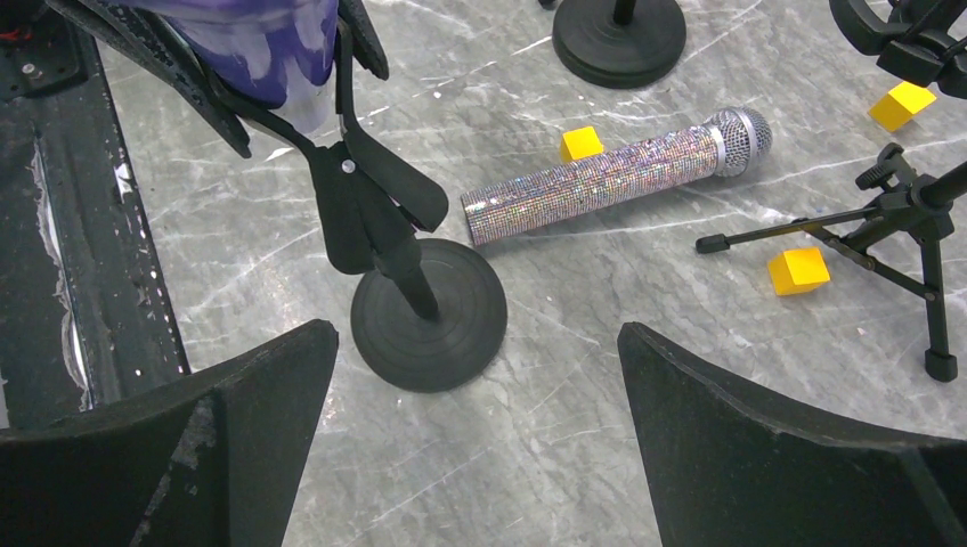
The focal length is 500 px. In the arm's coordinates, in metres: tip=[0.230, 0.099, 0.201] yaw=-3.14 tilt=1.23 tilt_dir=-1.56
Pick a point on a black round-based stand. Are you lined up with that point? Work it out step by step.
Black round-based stand: pixel (428, 353)
Where the gripper would land if lowered straight down: (494, 401)
Gap right in the image: about -0.045 m
Gap up in the image: about 0.031 m
Image right, in the arm's axes = (cos(yaw), sin(yaw)) = (cos(-3.14), sin(-3.14)) = (-1.000, -0.002)
Image up, in the arm's axes = (-sin(yaw), cos(yaw)) = (0.002, -1.000)
Move = gap right * image right + gap up * image up = -0.045 * (-1.000, -0.002) + 0.031 * (0.002, -1.000) = (0.045, -0.031) m
Target = tip + move = (0.230, 0.099) + (0.045, -0.031) = (0.275, 0.068) m
Length of the move = sqrt(0.045^2 + (-0.031)^2) = 0.055 m
Lined up (within 0.02 m)? 0.055 >= 0.02, so no
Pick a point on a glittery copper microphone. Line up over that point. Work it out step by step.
Glittery copper microphone: pixel (720, 147)
Where the gripper would land if lowered straight down: (494, 401)
Gap right in the image: about 0.162 m
Gap up in the image: about 0.171 m
Image right, in the arm's axes = (cos(yaw), sin(yaw)) = (cos(-3.14), sin(-3.14)) = (-1.000, -0.002)
Image up, in the arm's axes = (-sin(yaw), cos(yaw)) = (0.002, -1.000)
Move = gap right * image right + gap up * image up = 0.162 * (-1.000, -0.002) + 0.171 * (0.002, -1.000) = (-0.162, -0.171) m
Target = tip + move = (0.230, 0.099) + (-0.162, -0.171) = (0.068, -0.072) m
Length of the move = sqrt((-0.162)^2 + (-0.171)^2) = 0.236 m
Lined up already (within 0.02 m)? 0.236 >= 0.02, so no
